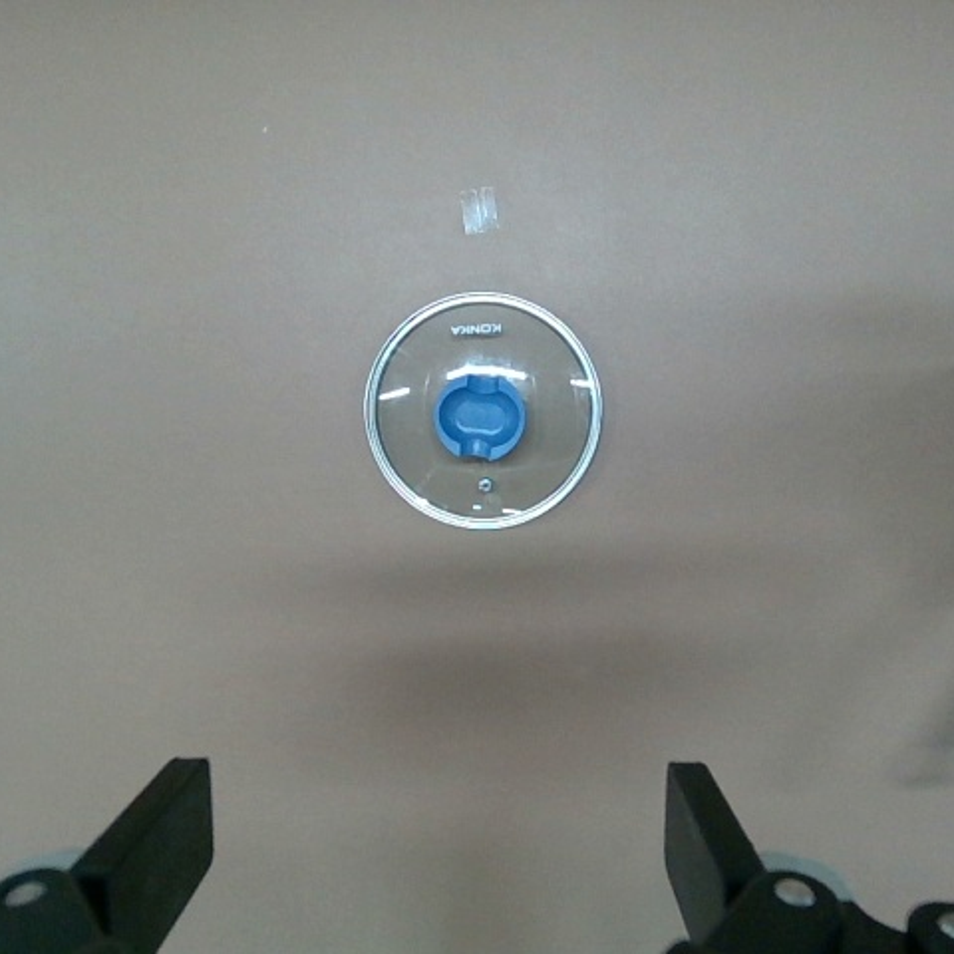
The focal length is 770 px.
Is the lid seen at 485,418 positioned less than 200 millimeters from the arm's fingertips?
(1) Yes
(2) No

2

